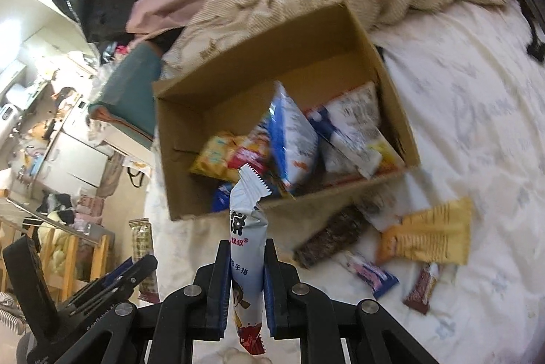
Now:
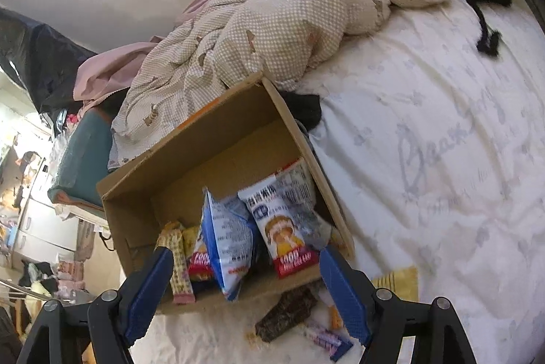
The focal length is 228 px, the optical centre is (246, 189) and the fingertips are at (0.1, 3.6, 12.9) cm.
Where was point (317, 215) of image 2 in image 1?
[379, 133]
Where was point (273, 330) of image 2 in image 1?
[315, 253]
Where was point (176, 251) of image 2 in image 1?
[226, 151]
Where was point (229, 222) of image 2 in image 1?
[298, 117]
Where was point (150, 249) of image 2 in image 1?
[193, 156]
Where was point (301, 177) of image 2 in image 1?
[368, 97]
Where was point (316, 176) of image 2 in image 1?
[387, 95]
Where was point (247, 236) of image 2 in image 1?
[313, 137]
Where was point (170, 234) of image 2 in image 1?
[220, 139]
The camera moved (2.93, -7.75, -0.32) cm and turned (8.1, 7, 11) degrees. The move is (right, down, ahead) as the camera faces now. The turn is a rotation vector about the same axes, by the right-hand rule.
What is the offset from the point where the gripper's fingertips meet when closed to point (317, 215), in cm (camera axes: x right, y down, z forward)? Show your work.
Same point in image 1: (379, 133)
Lens distortion: too large to triangulate
Depth by eye: about 22.8 cm
Right of the camera: about 7.4 cm
Down from the camera: about 2.7 cm
From the fingertips = (right, down, depth) - fingertips = (7.4, 2.7, 22.8) - (0.1, 3.6, 12.9) = (7.3, -0.9, 9.9) cm
If I closed now, would that point be between the fingertips? no
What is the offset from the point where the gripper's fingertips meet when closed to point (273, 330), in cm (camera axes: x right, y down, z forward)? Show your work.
Same point in image 1: (315, 253)
Lens distortion: too large to triangulate
Depth by eye: about 23.0 cm
Right of the camera: about 3.2 cm
Down from the camera: about 16.7 cm
From the fingertips = (right, down, depth) - fingertips = (3.2, 16.7, 23.0) - (0.1, 3.6, 12.9) = (3.1, 13.1, 10.1) cm
If I closed now, would that point be between the fingertips? no
